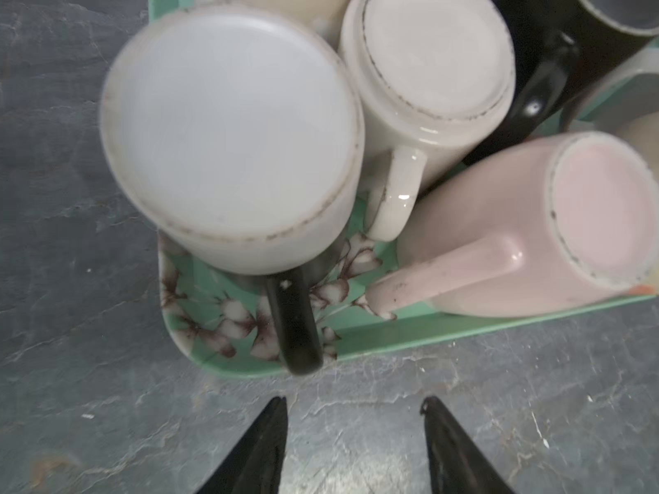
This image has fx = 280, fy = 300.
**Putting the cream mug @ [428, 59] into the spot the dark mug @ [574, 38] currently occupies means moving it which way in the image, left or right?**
Right.

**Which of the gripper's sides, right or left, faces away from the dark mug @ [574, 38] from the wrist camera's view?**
Left.

